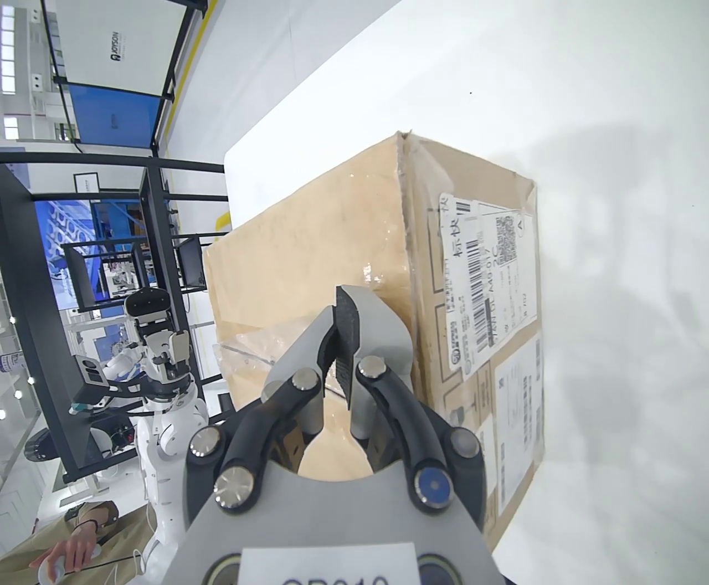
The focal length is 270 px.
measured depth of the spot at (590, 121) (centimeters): 15.6
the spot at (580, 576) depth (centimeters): 21.0
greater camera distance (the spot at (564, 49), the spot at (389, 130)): spot at (389, 130)
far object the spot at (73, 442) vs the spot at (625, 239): spot at (73, 442)
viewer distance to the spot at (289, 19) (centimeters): 128.2
